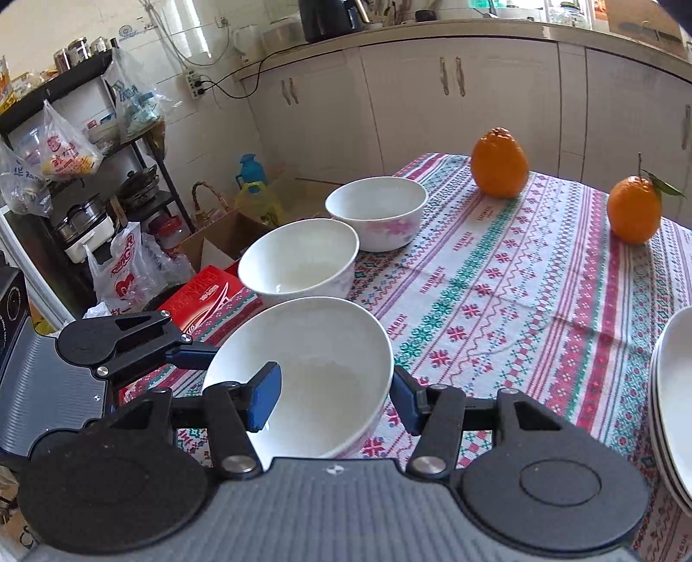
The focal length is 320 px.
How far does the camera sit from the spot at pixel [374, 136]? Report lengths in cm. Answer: roughly 121.7 cm
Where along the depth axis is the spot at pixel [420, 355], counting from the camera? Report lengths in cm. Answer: roughly 23.6 cm
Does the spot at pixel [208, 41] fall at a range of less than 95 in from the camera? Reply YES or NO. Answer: YES
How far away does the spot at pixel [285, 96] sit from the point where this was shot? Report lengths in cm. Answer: roughly 135.4 cm
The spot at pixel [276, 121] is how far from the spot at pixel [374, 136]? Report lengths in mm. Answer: roughly 631 mm
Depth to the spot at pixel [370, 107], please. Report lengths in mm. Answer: roughly 1123 mm
